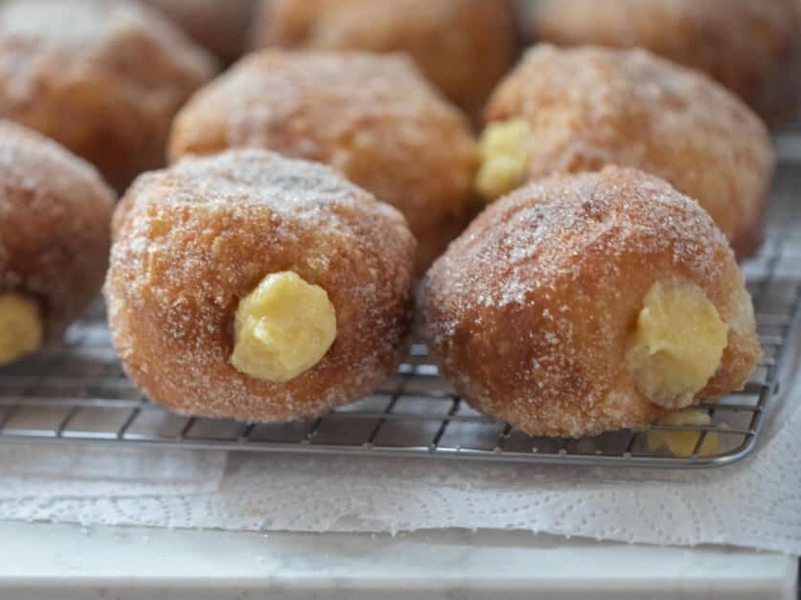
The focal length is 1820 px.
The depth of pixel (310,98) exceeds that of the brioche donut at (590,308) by ninety-three millimetres.
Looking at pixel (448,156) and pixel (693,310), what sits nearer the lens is pixel (693,310).
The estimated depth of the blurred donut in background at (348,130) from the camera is five hundred fifteen millimetres.
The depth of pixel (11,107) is five hundred eighty-four millimetres.
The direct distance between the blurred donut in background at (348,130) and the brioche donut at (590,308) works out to one hundred twelve millimetres.
